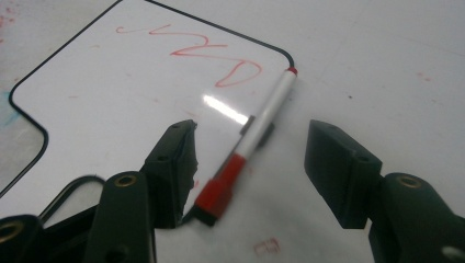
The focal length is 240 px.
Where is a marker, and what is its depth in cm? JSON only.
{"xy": [214, 198], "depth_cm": 14.0}
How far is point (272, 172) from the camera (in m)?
0.157
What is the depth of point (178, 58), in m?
0.209
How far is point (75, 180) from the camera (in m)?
0.165
